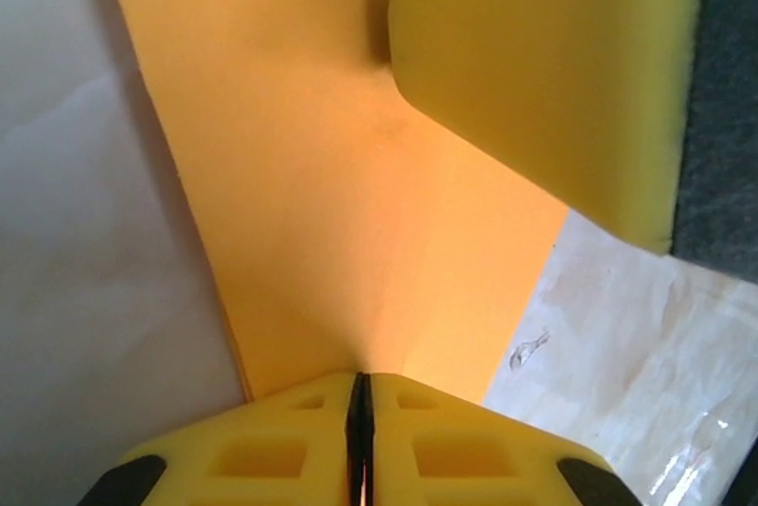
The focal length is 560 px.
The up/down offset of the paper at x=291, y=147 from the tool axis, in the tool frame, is 1.8 inches up.
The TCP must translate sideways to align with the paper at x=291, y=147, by 0.4 inches to the left.
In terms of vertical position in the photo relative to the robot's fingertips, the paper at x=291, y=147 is further up.
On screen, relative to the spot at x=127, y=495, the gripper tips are higher.
